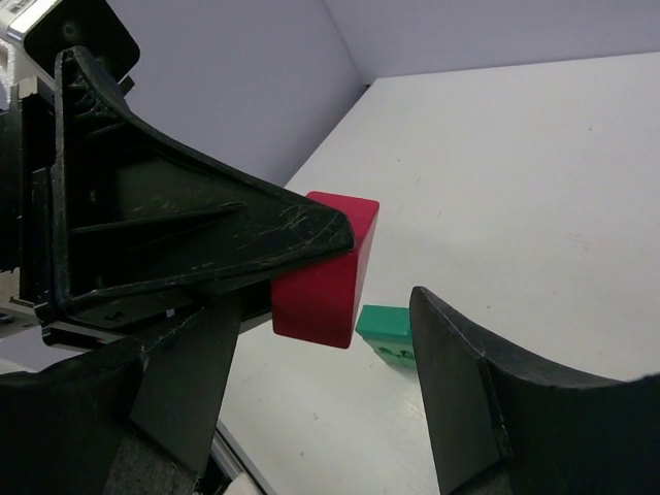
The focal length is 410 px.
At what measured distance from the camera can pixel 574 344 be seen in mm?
355

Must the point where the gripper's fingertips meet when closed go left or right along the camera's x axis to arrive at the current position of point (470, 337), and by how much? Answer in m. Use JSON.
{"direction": "right", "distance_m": 0.037}

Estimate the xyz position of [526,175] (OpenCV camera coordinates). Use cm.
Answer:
(23.3, -8.6, 50.1)

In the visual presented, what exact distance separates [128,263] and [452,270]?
402 mm

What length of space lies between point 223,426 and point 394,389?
0.790 feet

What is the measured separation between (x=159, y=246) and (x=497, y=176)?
488mm

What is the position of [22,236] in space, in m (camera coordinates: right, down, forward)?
(-0.090, -0.002, 0.113)

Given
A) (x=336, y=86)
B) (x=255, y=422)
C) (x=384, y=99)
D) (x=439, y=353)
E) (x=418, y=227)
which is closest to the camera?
(x=439, y=353)

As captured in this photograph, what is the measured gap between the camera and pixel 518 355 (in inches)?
3.31

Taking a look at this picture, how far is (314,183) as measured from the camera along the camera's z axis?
761mm

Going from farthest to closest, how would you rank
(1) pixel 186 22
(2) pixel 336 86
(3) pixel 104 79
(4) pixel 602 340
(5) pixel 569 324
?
(2) pixel 336 86 > (1) pixel 186 22 > (5) pixel 569 324 > (4) pixel 602 340 > (3) pixel 104 79

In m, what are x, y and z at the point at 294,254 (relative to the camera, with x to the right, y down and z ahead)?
(-0.013, 0.003, 0.120)

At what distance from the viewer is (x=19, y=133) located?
0.132 meters

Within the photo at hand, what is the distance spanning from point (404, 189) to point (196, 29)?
1.505ft

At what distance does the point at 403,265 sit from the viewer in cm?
51.7

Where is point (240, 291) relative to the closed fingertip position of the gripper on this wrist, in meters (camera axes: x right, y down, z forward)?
(-0.030, -0.002, 0.000)

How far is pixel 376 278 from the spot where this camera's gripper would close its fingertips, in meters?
0.383

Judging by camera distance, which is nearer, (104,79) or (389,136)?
(104,79)

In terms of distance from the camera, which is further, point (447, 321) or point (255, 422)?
point (255, 422)

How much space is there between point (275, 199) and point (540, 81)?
0.609 m

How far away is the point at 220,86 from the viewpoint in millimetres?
743

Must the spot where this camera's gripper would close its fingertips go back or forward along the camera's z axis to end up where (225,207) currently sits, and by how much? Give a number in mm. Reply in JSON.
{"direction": "back", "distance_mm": 23}

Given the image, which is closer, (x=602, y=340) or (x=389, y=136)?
(x=602, y=340)

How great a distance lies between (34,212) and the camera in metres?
0.119

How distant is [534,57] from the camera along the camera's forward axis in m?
0.626

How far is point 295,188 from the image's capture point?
78.3 centimetres
